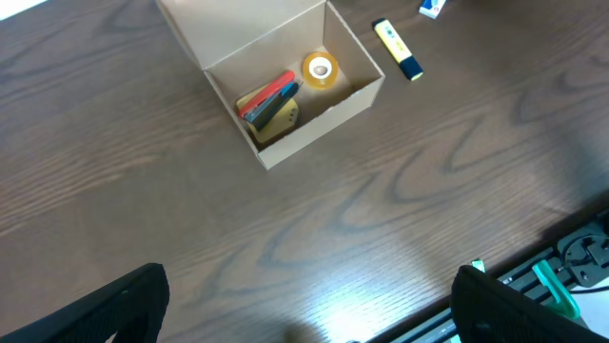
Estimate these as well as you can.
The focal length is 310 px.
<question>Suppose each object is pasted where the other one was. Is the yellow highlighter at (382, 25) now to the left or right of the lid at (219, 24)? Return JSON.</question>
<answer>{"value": "left"}</answer>
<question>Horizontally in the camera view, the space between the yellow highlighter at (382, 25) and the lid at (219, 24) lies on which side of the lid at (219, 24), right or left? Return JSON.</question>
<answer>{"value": "right"}</answer>
